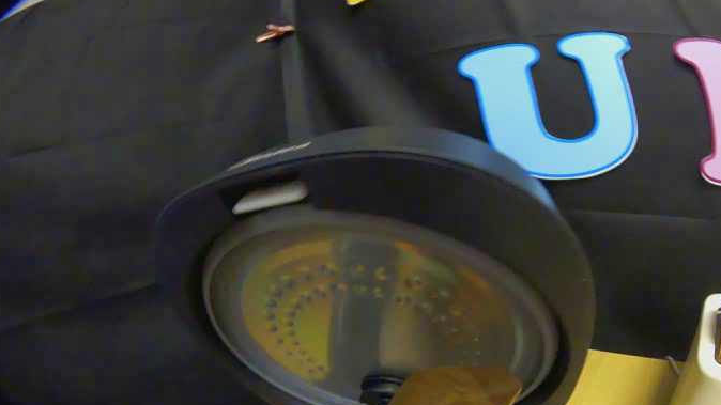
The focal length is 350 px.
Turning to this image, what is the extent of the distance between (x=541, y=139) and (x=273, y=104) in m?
0.88

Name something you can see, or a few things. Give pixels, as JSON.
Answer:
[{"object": "raised lid", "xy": [382, 287]}]

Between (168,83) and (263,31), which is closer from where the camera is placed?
(168,83)

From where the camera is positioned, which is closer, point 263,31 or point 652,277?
point 652,277

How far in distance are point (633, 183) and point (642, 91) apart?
0.621ft

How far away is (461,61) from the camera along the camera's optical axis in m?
0.64

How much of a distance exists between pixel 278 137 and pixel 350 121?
329 millimetres

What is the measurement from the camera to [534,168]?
0.59 meters

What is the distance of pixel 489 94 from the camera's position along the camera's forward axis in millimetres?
618

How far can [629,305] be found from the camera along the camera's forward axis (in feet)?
1.56

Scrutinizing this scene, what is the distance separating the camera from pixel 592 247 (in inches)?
20.61

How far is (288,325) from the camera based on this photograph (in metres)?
0.19

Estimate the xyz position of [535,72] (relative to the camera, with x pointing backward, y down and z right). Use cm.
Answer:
(-54.4, -29.5, 30.9)

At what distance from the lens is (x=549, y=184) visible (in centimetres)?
56.5

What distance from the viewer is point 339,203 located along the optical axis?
111 millimetres

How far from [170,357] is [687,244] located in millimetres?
1213

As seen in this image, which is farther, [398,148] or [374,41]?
[374,41]

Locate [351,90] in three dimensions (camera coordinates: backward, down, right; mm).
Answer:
(-871, -340, -31)
